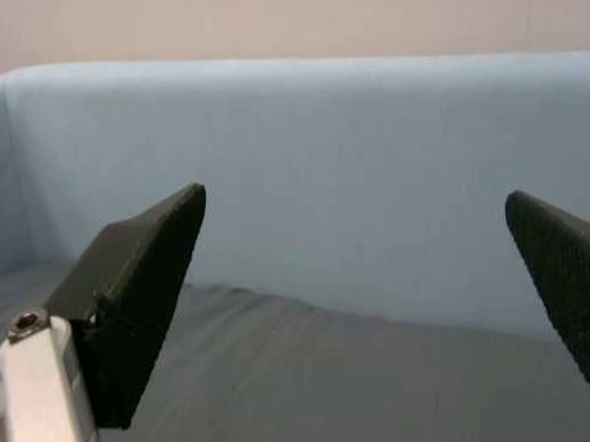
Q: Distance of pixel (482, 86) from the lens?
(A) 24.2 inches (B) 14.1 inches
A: A
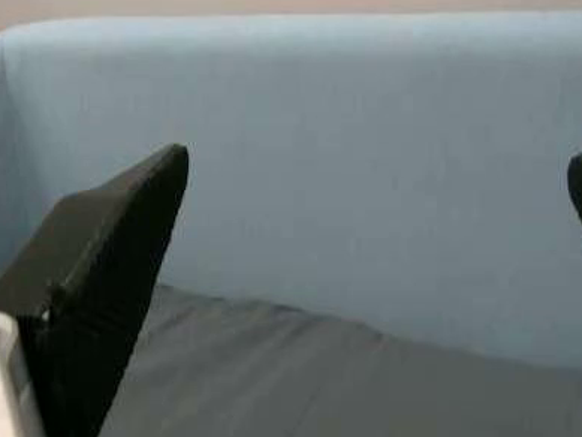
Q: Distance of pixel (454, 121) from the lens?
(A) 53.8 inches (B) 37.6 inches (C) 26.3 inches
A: C
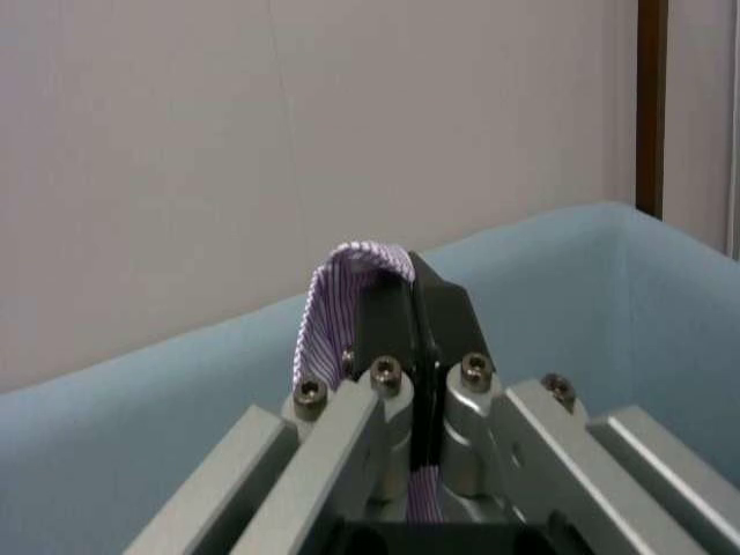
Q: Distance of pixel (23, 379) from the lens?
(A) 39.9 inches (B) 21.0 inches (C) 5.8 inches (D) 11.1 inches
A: B
